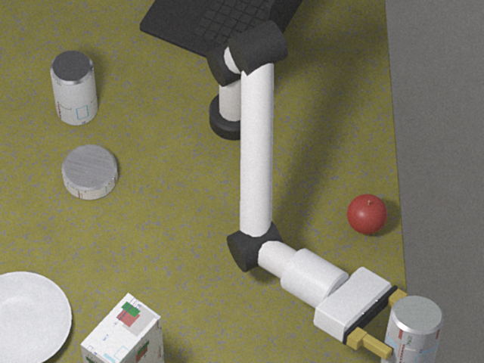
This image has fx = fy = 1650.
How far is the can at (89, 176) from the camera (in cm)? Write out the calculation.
True size ≈ 8.7 cm
Endpoints: (89, 144), (89, 199)
Apparent size = 199 - 144 = 55 px
Depth = focal length × true size / apparent size = 1650 × 8.7 / 55 = 261.0 cm
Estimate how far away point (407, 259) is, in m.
3.248
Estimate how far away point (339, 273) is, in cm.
235.7
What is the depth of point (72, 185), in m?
2.533
